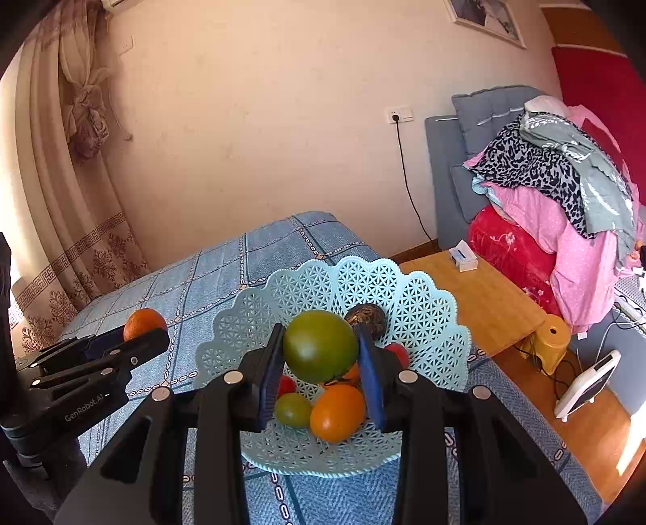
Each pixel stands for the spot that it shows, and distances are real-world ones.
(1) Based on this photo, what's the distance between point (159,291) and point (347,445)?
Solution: 0.492 meters
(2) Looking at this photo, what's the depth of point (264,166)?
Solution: 1.125 meters
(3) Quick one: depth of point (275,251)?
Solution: 0.437 meters
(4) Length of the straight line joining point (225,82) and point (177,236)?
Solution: 0.820 meters
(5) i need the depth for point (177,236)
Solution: 1.146 meters
